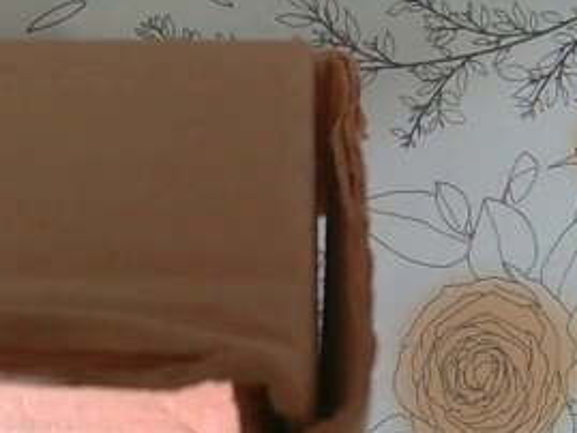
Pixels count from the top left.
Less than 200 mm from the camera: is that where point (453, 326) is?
yes
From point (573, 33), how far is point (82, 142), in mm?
133
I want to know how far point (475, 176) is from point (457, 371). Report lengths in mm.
39
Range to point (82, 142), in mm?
62
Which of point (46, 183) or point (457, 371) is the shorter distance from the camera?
point (46, 183)
